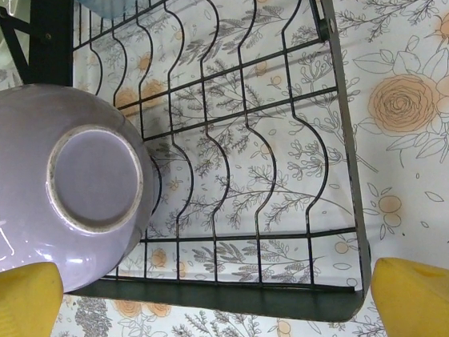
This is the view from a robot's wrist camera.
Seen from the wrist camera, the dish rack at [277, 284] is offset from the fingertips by 4.8 centimetres to the right.
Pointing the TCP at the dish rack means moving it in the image down.
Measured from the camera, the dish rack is 23.2 centimetres away.
